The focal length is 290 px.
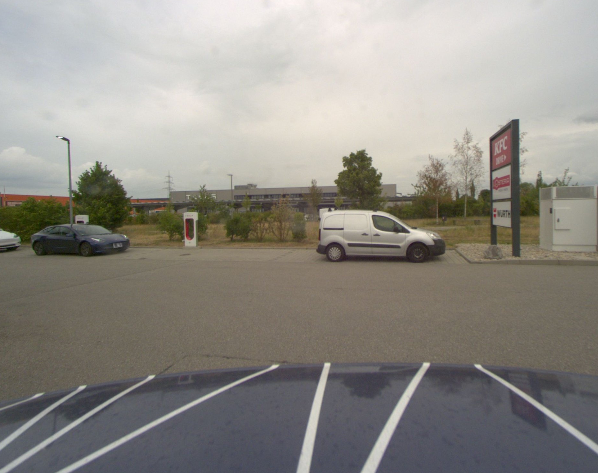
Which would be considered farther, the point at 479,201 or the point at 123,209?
the point at 479,201

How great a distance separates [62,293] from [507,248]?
14.7 m

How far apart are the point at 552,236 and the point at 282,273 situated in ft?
30.6

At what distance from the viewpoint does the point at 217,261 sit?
39.1ft

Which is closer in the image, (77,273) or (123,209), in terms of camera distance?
(77,273)

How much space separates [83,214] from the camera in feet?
67.4

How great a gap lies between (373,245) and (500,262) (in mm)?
3897

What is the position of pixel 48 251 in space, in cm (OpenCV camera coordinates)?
(-1140, 64, 1496)

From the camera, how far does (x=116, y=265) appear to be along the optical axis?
11987 mm

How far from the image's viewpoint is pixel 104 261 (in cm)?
1318

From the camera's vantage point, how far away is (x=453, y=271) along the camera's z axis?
27.3ft

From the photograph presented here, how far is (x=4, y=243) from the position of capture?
1720 cm

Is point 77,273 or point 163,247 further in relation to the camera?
point 163,247

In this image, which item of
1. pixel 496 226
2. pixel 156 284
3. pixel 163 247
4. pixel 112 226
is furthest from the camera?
pixel 112 226

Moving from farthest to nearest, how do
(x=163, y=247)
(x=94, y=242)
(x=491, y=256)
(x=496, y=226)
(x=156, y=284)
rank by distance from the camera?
(x=163, y=247) → (x=94, y=242) → (x=496, y=226) → (x=491, y=256) → (x=156, y=284)

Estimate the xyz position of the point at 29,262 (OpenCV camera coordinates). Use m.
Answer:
(-11.19, 1.02, 13.74)

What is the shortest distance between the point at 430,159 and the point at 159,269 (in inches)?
954

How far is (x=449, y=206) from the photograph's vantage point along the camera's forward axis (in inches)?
1242

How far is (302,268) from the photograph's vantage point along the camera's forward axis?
9.77m

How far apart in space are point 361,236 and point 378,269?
1.22 metres

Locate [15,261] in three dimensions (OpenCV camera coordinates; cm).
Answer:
(-1231, 101, 1442)

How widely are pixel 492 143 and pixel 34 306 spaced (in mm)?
14091

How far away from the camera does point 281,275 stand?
858 centimetres
